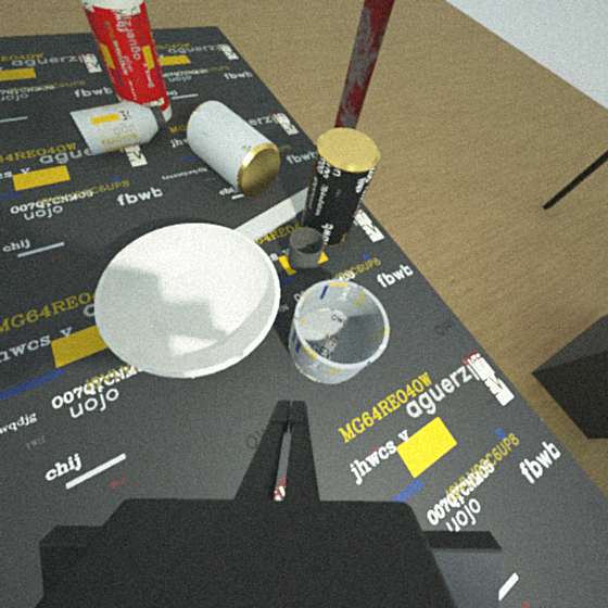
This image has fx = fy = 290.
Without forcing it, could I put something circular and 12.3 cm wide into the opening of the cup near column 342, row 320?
No.
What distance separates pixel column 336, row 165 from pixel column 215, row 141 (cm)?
17.4 cm.
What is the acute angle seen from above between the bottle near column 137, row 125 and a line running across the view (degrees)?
35 deg.
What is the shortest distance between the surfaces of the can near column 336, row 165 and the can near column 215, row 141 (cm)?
6.6 cm.
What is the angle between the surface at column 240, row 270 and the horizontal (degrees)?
37 deg.
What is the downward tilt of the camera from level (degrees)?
61 deg.
